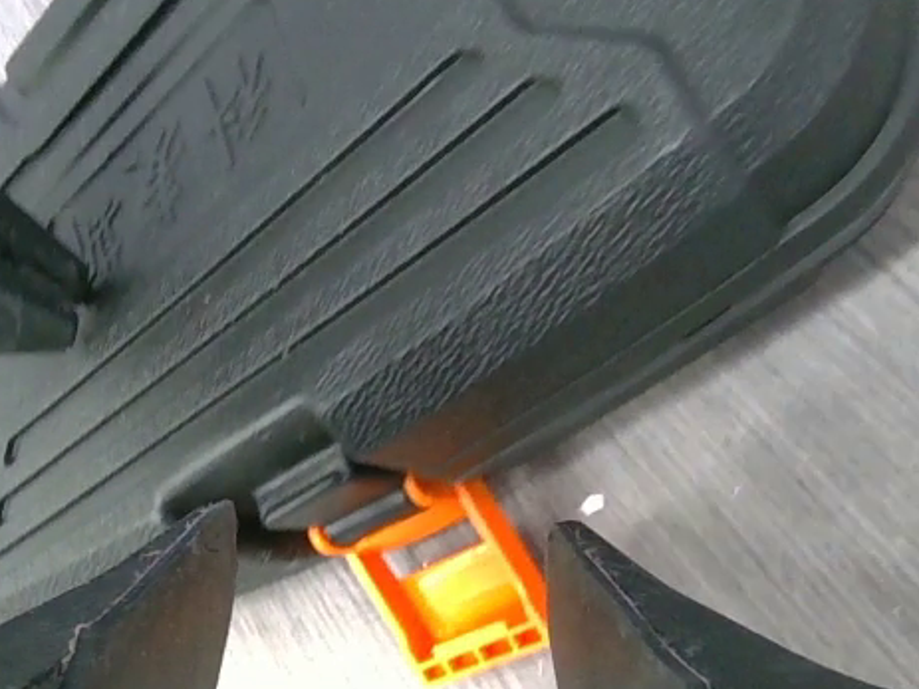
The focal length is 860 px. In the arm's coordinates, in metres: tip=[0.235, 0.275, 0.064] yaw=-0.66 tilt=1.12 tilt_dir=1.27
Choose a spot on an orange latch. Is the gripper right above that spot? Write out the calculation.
Orange latch: pixel (465, 604)
Where the gripper would land: (491, 532)
Gap right in the image: about -0.014 m
Gap up in the image: about -0.016 m
Image right, in the arm's axes = (cos(yaw), sin(yaw)) = (cos(-0.66), sin(-0.66)) = (0.790, -0.613)
Image up, in the arm's axes = (-sin(yaw), cos(yaw)) = (0.613, 0.790)
Move = gap right * image right + gap up * image up = -0.014 * (0.790, -0.613) + (-0.016) * (0.613, 0.790) = (-0.021, -0.004) m
Goal = tip + move = (0.235, 0.275) + (-0.021, -0.004) = (0.214, 0.271) m
Distance to move = sqrt((-0.021)^2 + (-0.004)^2) = 0.021 m
Lined up (within 0.02 m)? 0.021 >= 0.02, so no
